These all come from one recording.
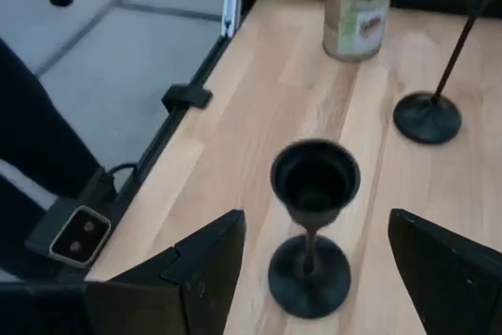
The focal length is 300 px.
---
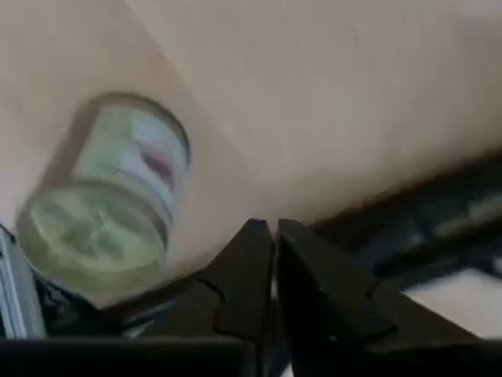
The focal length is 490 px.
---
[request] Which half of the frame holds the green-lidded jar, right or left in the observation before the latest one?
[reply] Right
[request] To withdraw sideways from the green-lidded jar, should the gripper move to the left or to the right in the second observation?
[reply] Right
